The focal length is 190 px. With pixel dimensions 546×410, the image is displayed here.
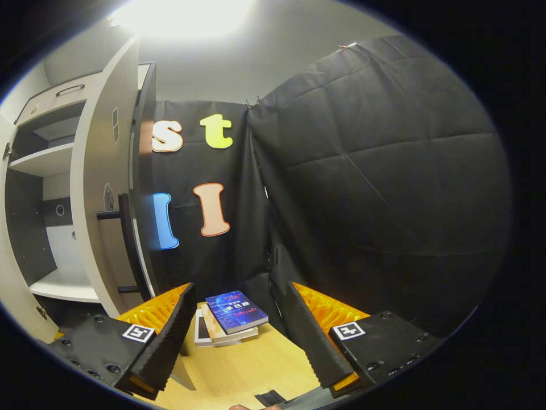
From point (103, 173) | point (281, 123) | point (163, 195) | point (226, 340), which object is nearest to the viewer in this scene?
point (103, 173)

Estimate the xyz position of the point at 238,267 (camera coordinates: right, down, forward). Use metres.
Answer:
(-0.199, 0.424, 1.021)

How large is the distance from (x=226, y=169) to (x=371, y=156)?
0.76 meters

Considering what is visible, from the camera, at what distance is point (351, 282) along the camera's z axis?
0.63m

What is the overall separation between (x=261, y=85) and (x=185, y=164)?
3.172 feet

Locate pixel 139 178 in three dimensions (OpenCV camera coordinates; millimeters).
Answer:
(-256, -61, 281)

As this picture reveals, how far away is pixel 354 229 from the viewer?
616 mm

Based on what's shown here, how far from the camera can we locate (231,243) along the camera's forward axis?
3.288 feet

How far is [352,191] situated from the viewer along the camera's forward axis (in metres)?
0.60

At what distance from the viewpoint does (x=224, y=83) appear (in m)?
1.05

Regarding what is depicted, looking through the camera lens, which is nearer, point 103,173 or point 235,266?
point 103,173

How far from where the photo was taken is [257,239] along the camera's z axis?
1.02 metres

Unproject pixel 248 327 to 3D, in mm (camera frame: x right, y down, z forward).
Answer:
(-64, 505, 522)

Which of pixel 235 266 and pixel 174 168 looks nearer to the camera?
pixel 174 168

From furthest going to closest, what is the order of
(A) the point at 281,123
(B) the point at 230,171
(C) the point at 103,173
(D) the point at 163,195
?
(B) the point at 230,171, (A) the point at 281,123, (D) the point at 163,195, (C) the point at 103,173

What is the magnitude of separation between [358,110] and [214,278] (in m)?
1.13

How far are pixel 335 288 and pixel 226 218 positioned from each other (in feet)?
2.27

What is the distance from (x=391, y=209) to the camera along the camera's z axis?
488 millimetres

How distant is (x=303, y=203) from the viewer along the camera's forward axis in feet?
2.70

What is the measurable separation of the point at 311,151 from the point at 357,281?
618 millimetres

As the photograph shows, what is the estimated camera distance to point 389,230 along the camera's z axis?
1.633 ft

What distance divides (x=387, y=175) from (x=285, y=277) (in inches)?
30.31

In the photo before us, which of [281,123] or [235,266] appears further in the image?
[235,266]
